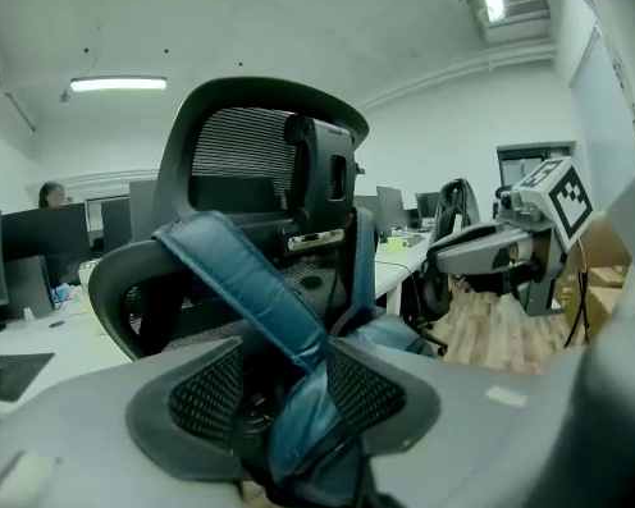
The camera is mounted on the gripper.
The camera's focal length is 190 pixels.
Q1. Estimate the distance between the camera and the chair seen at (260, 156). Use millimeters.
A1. approximately 202 millimeters

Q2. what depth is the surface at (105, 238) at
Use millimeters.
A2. approximately 623 millimeters

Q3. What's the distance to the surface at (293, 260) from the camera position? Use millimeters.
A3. approximately 236 millimeters

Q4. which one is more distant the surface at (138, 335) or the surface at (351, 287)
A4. the surface at (351, 287)

